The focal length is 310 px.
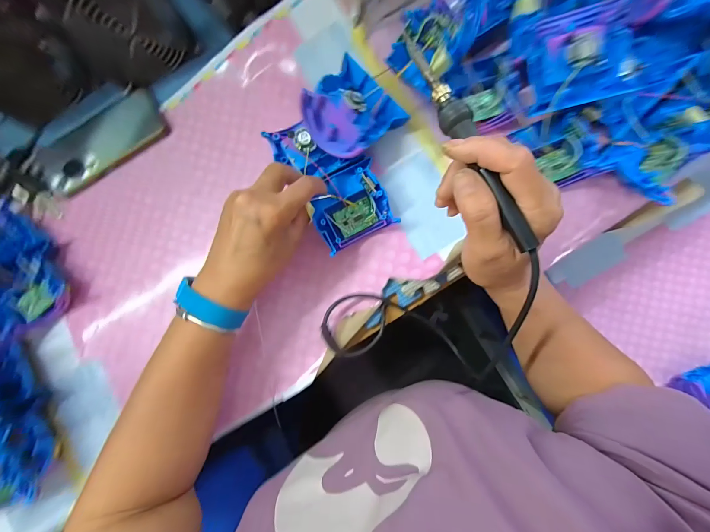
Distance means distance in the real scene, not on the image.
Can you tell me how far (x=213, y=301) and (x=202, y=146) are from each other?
22.7cm

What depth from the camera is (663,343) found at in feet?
1.631

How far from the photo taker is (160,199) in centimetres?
39.3

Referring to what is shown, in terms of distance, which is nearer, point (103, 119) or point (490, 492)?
point (490, 492)

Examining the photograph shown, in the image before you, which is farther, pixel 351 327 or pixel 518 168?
pixel 351 327

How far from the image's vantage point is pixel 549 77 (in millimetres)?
299

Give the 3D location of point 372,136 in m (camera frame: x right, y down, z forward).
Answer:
(0.018, -0.133, 0.317)

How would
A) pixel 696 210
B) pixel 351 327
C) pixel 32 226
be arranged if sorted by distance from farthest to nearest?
pixel 696 210
pixel 32 226
pixel 351 327

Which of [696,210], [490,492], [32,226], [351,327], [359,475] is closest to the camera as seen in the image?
[490,492]

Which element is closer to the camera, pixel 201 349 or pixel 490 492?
pixel 490 492

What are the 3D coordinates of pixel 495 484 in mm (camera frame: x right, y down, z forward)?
(85, 133, 189)

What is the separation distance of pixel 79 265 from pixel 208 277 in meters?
0.235

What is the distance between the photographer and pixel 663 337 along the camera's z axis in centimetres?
49.8

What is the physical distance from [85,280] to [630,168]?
2.076 ft

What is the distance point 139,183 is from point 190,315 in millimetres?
229

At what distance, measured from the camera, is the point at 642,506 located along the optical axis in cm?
15.5

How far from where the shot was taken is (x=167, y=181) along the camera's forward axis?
0.395 meters

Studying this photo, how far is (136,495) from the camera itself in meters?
0.258

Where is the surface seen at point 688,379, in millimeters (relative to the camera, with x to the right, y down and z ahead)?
(500, 170, 466)

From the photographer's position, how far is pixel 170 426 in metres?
0.265

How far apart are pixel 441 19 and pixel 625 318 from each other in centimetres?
52.2

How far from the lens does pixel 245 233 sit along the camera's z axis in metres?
0.269

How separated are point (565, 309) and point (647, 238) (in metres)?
0.358
